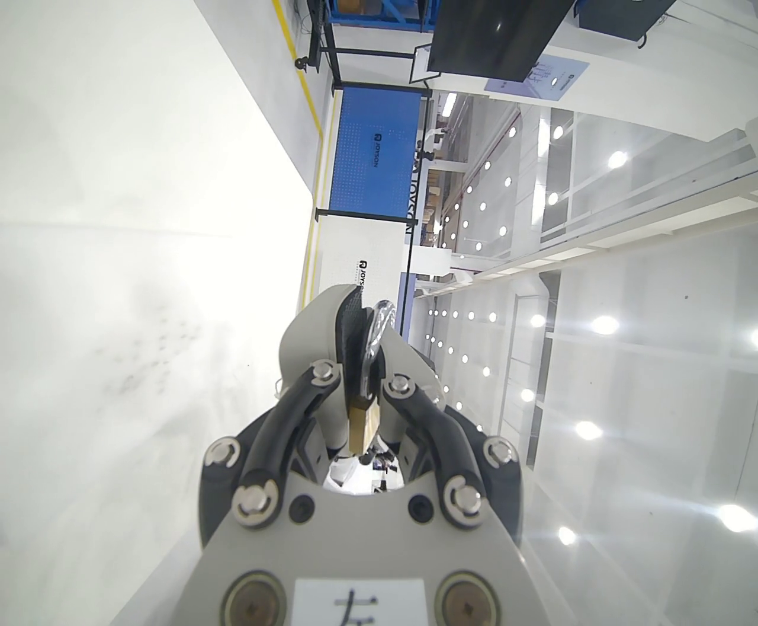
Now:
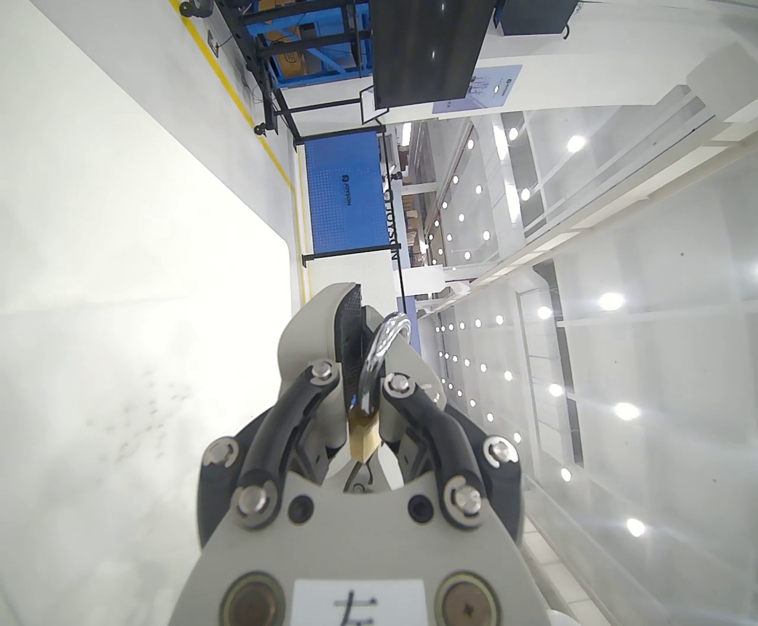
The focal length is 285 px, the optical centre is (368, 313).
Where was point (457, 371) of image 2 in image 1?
[439, 357]
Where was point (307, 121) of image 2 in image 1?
[351, 65]
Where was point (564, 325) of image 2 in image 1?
[553, 337]
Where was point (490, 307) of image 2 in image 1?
[487, 303]
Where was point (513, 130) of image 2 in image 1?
[558, 129]
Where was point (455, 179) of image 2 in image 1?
[487, 164]
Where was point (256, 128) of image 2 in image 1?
[297, 61]
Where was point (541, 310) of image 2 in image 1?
[535, 317]
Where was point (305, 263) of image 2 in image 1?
[318, 217]
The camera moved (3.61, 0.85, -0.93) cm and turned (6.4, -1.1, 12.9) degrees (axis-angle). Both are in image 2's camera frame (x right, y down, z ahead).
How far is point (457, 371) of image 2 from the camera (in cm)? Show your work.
Match in image 1: (439, 357)
Lens distortion: small
With the camera's turn undone = (439, 357) rotated by (-6.4, 1.1, -12.9) degrees = (458, 372)
Parallax in x = 458 − 457 = 1 px, too small to triangulate
Depth ≈ 838.9 cm
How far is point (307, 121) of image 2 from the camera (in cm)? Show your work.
Match in image 1: (351, 65)
Lens distortion: too large to triangulate
Depth ≈ 320.3 cm
